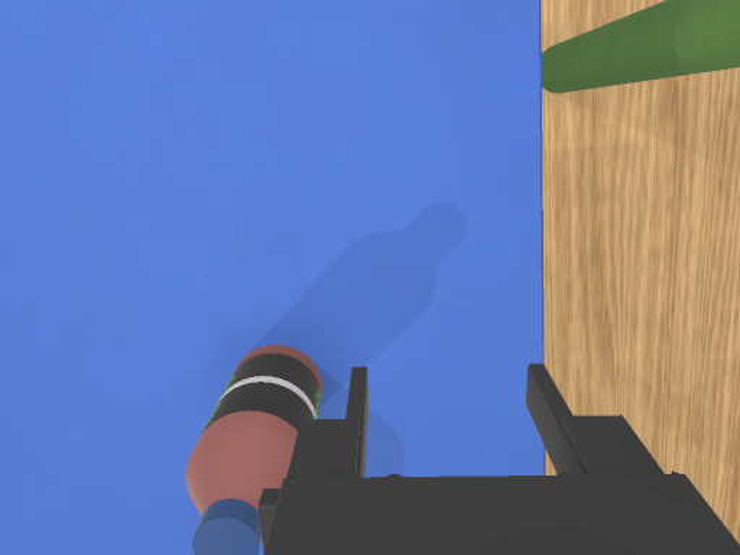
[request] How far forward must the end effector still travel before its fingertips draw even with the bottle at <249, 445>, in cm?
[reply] 8.3
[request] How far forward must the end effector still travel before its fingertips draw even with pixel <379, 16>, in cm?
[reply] 21.6
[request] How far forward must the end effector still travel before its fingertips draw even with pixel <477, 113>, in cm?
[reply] 21.6
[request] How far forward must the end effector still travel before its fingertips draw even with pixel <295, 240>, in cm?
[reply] 20.7
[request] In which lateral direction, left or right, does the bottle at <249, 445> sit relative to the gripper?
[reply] left
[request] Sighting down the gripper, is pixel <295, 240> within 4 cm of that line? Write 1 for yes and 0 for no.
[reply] 0
